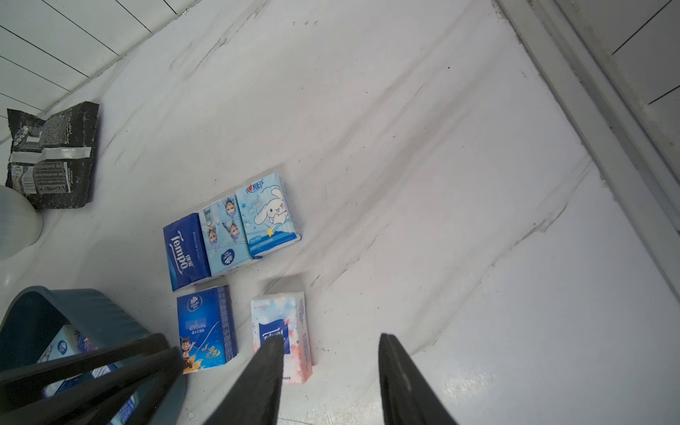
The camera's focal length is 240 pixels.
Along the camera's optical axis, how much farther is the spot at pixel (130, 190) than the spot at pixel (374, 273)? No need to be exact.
109 millimetres
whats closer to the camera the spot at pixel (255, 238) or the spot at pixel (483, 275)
the spot at pixel (483, 275)
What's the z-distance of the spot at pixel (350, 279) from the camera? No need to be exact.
246 millimetres
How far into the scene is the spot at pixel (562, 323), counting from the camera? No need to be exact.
195 millimetres
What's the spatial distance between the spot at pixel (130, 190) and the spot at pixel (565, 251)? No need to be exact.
518 millimetres
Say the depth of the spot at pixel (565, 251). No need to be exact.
202 millimetres
